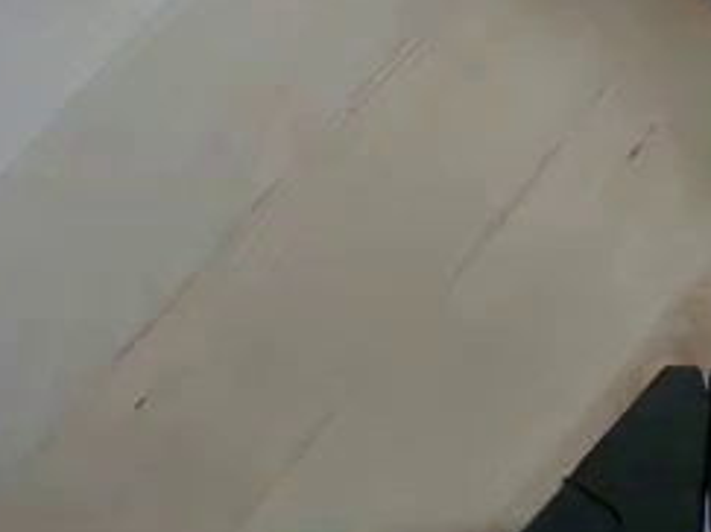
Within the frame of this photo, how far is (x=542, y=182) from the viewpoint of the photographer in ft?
0.752

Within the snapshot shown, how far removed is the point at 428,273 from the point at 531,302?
2.6 centimetres

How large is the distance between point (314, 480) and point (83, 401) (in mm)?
54

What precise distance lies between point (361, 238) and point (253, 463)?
0.058 meters

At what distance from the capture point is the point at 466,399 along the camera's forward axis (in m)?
0.231

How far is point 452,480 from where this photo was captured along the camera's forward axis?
0.232m

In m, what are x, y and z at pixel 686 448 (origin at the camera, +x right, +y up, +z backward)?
(0.028, -0.016, -0.077)

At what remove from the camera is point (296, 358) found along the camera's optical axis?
0.232 meters

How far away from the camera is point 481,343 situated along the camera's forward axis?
230 millimetres

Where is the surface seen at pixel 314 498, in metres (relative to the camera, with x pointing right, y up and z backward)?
(-0.008, -0.055, -0.232)

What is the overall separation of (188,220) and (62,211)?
0.027 meters

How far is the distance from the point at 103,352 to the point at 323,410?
50 millimetres

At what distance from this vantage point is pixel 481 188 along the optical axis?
0.754 feet

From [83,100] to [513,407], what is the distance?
0.397 ft

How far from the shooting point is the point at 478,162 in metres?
0.230

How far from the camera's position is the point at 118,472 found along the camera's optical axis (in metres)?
0.233

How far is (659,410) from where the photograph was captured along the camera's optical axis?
0.086 meters

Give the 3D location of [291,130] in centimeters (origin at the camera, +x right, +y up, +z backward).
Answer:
(-1.4, 3.2, -23.0)
